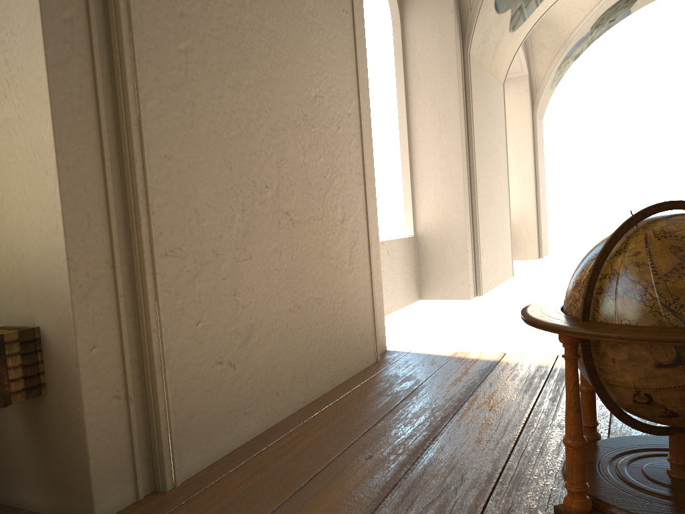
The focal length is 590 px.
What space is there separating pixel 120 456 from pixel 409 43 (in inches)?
345

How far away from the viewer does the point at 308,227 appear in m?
4.95

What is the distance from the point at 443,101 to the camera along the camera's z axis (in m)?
9.94

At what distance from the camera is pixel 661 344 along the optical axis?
2032 millimetres

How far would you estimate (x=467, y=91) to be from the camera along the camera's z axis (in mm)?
10154

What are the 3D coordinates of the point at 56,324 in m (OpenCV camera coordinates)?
(-1.46, 0.29, 3.02)

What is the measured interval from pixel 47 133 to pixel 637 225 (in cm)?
275

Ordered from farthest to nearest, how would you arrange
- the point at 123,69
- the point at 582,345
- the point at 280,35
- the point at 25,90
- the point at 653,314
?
the point at 280,35 → the point at 123,69 → the point at 25,90 → the point at 582,345 → the point at 653,314

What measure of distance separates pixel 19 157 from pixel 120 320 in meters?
0.97

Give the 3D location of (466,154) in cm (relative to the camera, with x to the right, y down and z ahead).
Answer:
(212, -195, 1015)

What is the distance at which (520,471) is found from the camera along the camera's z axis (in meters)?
3.31

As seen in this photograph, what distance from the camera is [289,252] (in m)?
4.67

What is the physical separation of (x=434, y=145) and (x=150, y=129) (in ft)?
24.1

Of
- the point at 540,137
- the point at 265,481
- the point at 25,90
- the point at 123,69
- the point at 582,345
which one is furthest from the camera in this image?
the point at 540,137

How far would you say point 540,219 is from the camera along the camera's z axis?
17418 millimetres

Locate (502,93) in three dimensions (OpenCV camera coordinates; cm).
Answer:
(341, -375, 1270)

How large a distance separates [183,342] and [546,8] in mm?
12198

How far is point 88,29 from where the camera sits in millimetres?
3098

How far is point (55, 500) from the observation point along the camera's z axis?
316cm

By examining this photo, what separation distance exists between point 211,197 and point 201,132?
0.41 m

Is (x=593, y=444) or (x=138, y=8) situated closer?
(x=593, y=444)

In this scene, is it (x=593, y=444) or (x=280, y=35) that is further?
(x=280, y=35)

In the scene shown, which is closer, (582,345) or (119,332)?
(582,345)
